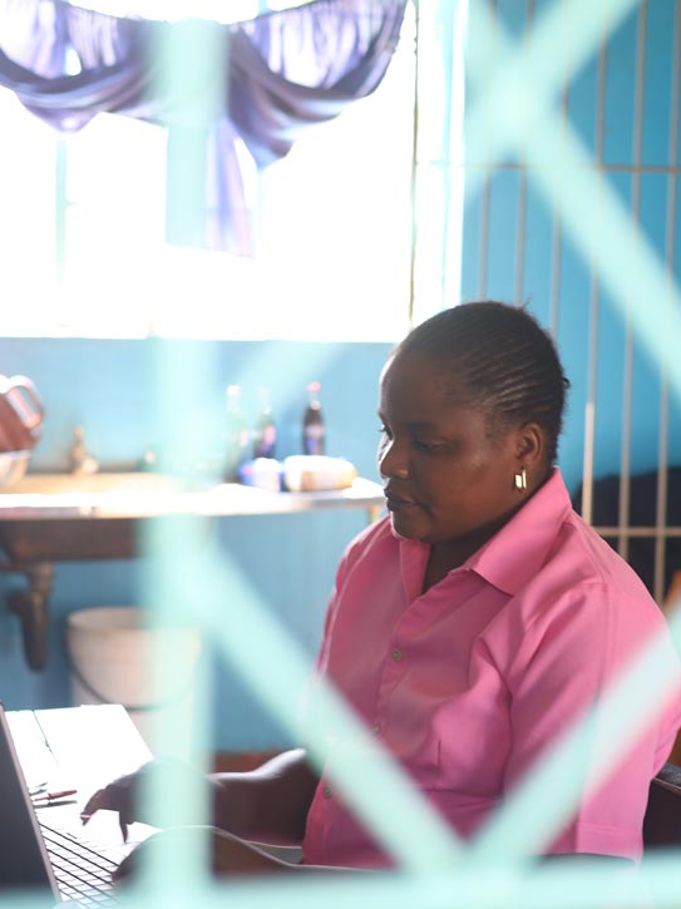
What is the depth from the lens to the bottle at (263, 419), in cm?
416.8
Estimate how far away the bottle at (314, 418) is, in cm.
426.6
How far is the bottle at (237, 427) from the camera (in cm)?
412.1
